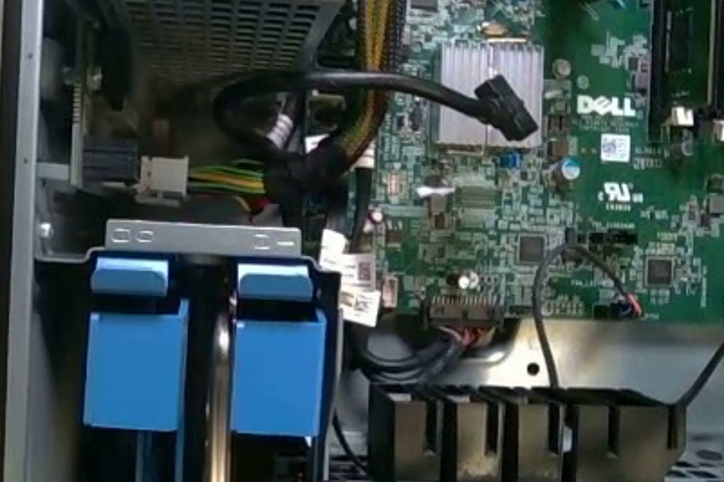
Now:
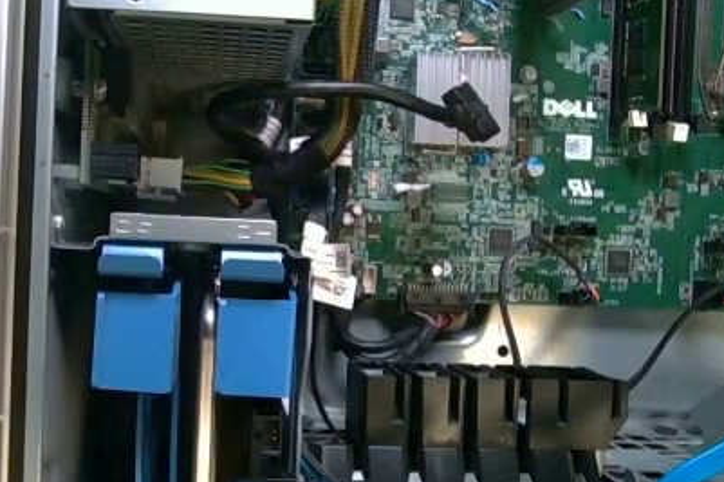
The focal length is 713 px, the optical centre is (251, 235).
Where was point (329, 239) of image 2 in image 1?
[350, 248]
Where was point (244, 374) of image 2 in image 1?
[263, 407]
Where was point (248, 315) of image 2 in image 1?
[269, 338]
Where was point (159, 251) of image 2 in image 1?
[163, 265]
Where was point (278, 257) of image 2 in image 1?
[304, 271]
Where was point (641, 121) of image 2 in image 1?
[686, 119]
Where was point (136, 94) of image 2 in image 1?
[135, 86]
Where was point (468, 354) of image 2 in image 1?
[497, 373]
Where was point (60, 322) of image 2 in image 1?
[47, 348]
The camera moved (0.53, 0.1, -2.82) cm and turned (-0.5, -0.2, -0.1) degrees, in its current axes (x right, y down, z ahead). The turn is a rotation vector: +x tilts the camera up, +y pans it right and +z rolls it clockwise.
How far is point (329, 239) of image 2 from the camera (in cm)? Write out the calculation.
Same point in image 1: (350, 248)
Lens distortion: small
With the camera's turn undone = (350, 248) rotated by (0.5, 0.2, 0.1) degrees = (353, 242)
Shift in x = 353 - 329 = 24 px
Pixels from centre = 353 - 251 = 102 px
Depth = (focal length * move right - pixels from centre * move ahead) / shift = (713 * 0.53 - 102 * (-2.82)) / 24 = (377.89 - (-287.64)) / 24 = 665.53 / 24 = 27.7 cm
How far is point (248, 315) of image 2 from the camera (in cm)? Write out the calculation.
Same point in image 1: (269, 338)
Lens distortion: small
With the camera's turn undone = (269, 338) rotated by (0.5, 0.2, 0.1) degrees = (271, 332)
Shift in x = 271 - 248 = 23 px
Pixels from centre = 271 - 251 = 20 px
Depth = (focal length * move right - pixels from centre * move ahead) / shift = (713 * 0.53 - 20 * (-2.82)) / 23 = (377.89 - (-56.4)) / 23 = 434.29 / 23 = 18.9 cm
